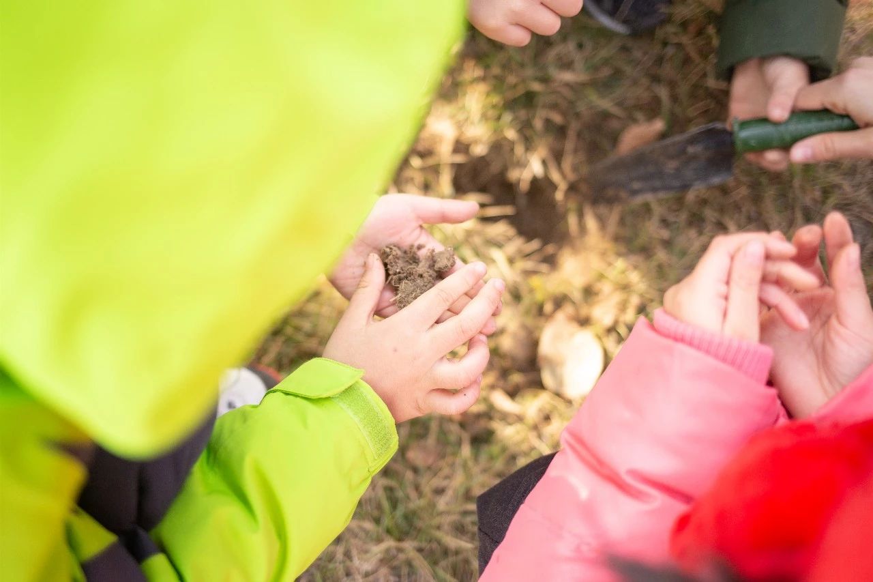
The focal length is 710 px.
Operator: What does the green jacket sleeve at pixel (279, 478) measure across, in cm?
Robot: 10.5 centimeters
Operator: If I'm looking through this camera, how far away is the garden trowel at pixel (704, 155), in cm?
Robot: 71.0 centimeters
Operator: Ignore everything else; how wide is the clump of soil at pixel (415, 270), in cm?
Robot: 5.4 centimeters
